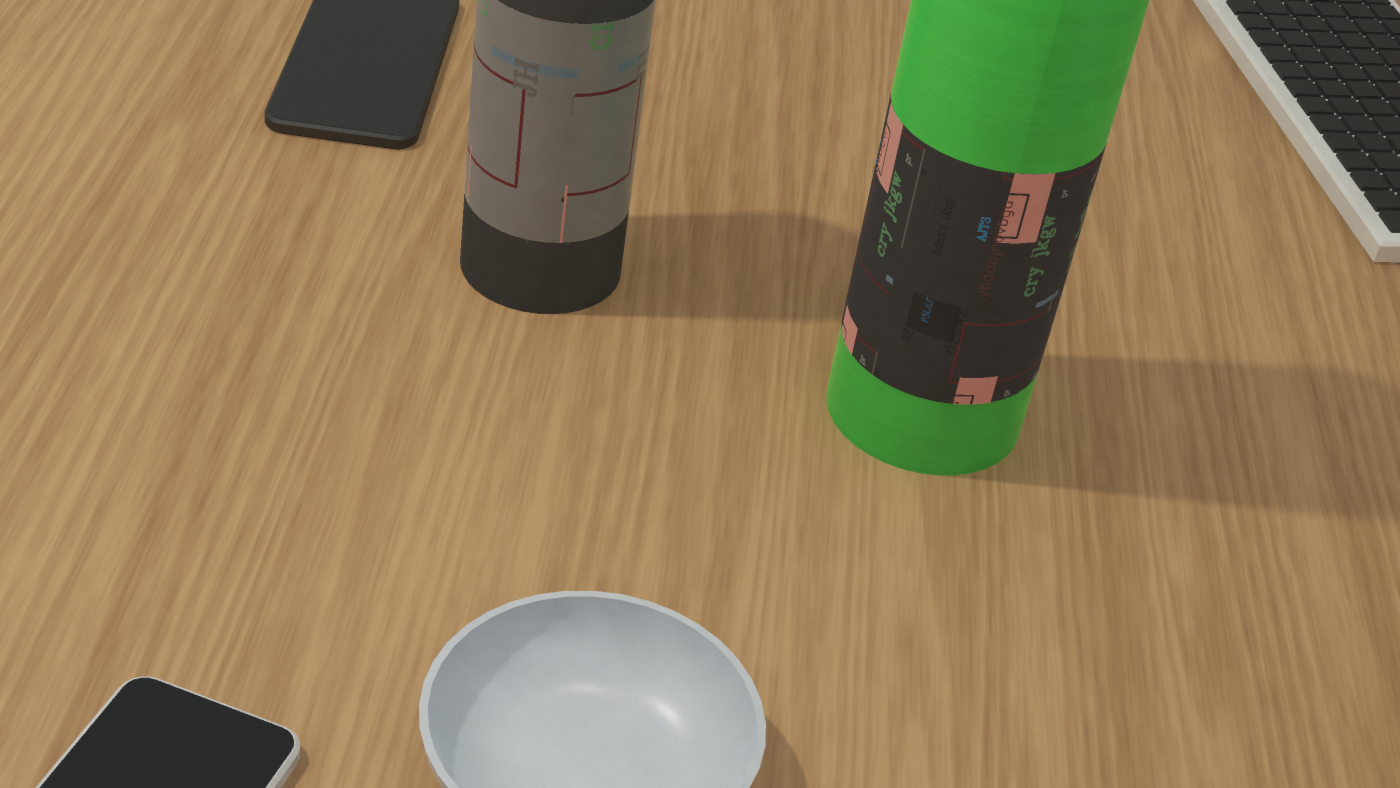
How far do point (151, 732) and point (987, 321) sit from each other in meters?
0.360

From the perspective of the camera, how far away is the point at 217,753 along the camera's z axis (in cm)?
68.8

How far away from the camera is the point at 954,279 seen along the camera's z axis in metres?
0.801

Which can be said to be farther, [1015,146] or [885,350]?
[885,350]

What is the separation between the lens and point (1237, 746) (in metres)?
0.764

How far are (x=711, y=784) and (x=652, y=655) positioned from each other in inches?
2.32

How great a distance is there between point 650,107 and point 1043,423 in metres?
0.298

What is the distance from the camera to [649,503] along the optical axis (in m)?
0.828

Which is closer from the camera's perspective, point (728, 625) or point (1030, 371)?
point (728, 625)

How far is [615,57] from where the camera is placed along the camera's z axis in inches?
33.18

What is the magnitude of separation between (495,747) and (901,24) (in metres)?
0.611

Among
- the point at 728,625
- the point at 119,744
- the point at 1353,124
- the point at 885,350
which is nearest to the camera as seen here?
the point at 119,744

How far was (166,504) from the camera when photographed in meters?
0.791

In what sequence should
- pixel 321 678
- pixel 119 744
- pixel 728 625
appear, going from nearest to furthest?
pixel 119 744 < pixel 321 678 < pixel 728 625

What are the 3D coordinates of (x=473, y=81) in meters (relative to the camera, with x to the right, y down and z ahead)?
(-0.099, -0.136, 0.873)

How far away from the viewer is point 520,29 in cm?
83.1

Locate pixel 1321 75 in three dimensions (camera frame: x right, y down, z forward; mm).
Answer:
(360, -184, 1162)

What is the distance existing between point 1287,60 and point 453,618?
26.00 inches

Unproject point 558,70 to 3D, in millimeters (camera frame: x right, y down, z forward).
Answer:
(-59, -135, 838)

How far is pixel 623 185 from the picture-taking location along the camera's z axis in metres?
0.897

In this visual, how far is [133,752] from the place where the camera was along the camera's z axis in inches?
26.93

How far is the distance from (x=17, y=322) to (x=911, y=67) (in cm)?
39.8
